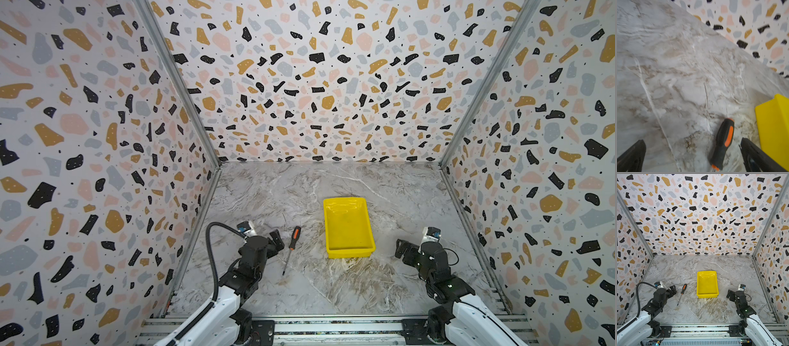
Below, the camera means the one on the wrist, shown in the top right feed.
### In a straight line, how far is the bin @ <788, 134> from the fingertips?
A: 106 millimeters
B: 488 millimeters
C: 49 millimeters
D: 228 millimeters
D

